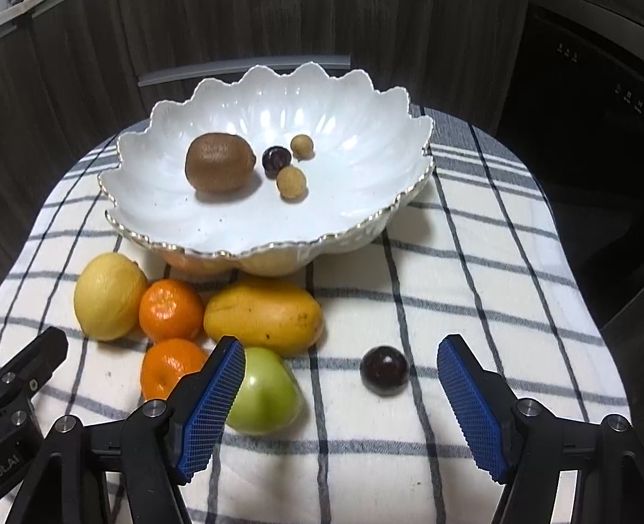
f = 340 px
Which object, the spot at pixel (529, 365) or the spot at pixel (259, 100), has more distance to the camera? The spot at pixel (259, 100) is further away.
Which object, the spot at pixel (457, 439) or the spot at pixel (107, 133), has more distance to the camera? The spot at pixel (107, 133) is further away.
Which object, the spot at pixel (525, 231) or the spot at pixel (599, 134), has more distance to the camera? The spot at pixel (599, 134) is further away.
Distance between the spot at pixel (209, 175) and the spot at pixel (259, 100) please Approximately 0.140 m.
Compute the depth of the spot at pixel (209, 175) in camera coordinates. That's 0.266 m.
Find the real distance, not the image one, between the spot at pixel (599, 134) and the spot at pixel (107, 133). About 1.256 m apart.
